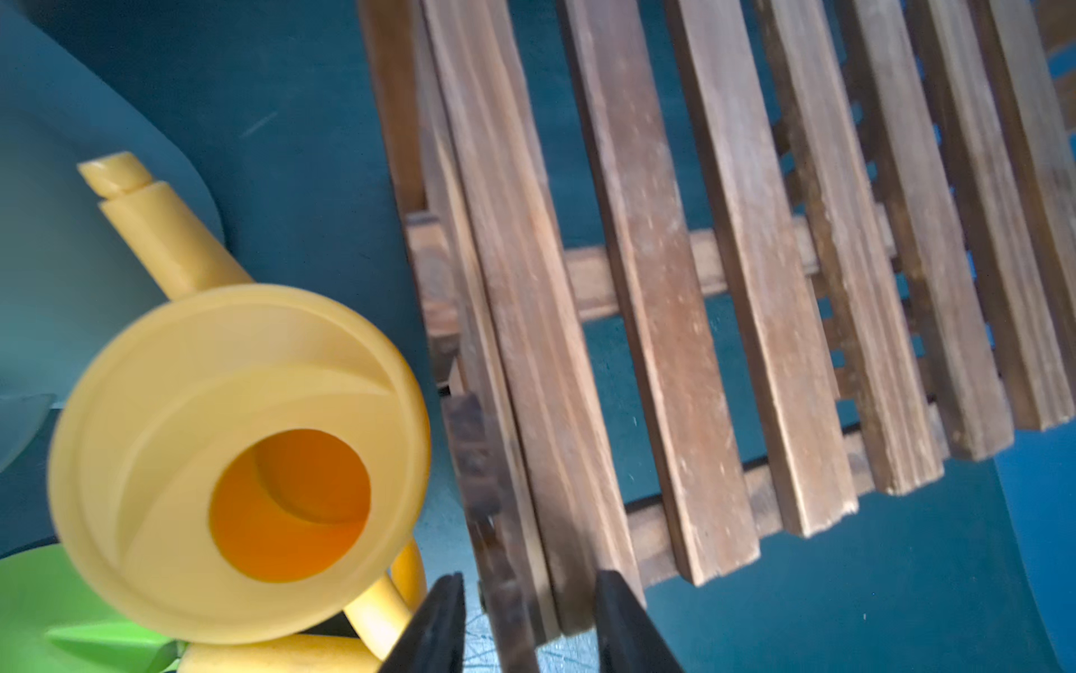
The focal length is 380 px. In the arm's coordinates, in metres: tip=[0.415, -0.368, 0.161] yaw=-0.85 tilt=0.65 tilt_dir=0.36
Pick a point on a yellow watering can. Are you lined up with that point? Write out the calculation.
Yellow watering can: pixel (226, 386)
Where the gripper would land if it went straight down: (533, 564)
Error right in the image ≈ -0.082 m
Error up in the image ≈ 0.041 m
Image right, in the arm's axes = (cos(yaw), sin(yaw)) = (cos(-0.85), sin(-0.85)) = (0.660, -0.751)
Image up, in the arm's axes = (-sin(yaw), cos(yaw)) = (0.751, 0.660)
Move = error right * image right + error up * image up = -0.082 * (0.660, -0.751) + 0.041 * (0.751, 0.660) = (-0.023, 0.089) m
Goal = tip + move = (0.415, -0.368) + (-0.023, 0.089) = (0.392, -0.279) m
Length of the move = sqrt((-0.023)^2 + 0.089^2) = 0.092 m
Lined up (within 0.02 m)? 0.092 >= 0.02, so no
